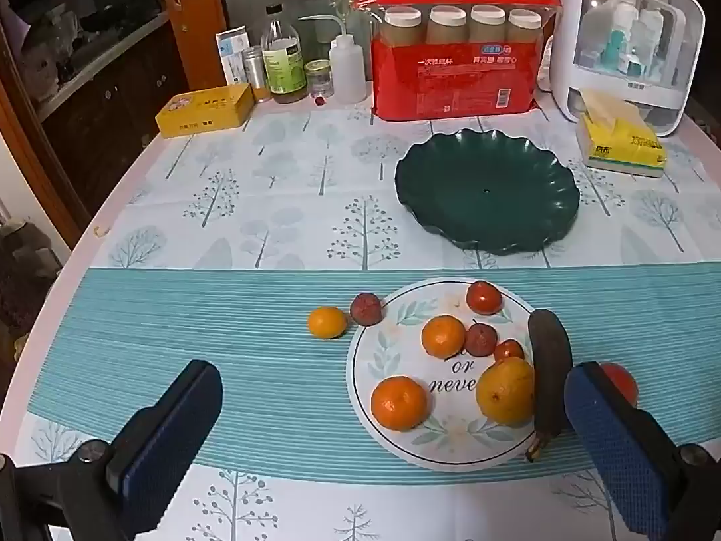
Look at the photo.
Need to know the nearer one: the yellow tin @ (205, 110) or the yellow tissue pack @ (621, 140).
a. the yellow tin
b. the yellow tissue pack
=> b. the yellow tissue pack
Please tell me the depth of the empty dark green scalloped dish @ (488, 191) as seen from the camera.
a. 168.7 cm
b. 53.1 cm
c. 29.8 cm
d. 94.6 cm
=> b. 53.1 cm
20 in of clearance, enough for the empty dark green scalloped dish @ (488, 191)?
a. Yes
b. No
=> a. Yes
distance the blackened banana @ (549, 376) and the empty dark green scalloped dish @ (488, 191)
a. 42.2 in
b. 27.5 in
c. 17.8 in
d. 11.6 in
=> d. 11.6 in
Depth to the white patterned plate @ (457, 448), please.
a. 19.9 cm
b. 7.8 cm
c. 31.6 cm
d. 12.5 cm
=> c. 31.6 cm
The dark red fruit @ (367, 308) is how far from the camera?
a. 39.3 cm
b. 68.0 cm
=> a. 39.3 cm
